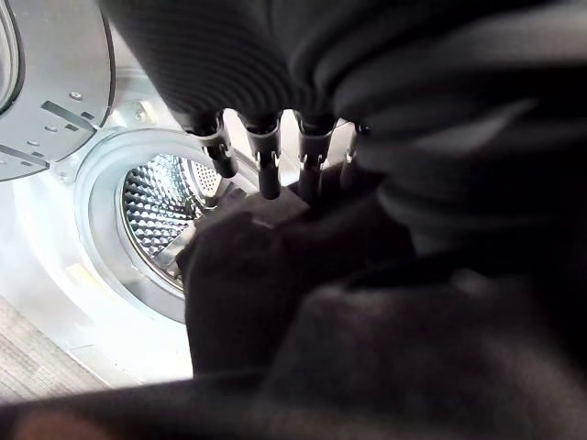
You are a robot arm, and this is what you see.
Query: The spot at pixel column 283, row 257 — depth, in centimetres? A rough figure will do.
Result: It's 13 centimetres away.
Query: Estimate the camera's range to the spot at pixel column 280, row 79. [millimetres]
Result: 70 millimetres.
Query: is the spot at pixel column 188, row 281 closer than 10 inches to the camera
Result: yep
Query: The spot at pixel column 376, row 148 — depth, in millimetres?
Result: I'd estimate 73 millimetres.
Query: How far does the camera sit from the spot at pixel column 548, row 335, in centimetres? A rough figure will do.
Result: Roughly 7 centimetres from the viewpoint.
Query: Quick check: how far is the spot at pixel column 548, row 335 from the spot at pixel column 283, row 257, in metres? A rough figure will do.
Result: Roughly 0.09 metres in a straight line.
